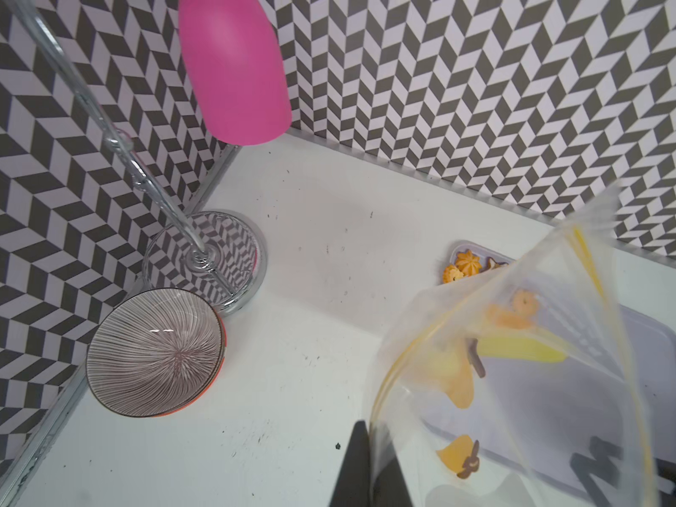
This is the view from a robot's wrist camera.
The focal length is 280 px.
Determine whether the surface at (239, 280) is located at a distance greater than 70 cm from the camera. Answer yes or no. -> no
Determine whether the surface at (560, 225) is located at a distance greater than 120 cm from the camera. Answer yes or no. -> no
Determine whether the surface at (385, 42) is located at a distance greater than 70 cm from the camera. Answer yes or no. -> no
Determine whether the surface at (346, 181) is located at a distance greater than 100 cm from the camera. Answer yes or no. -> no
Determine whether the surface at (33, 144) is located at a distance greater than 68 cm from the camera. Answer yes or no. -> no
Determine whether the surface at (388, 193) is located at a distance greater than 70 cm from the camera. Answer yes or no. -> no
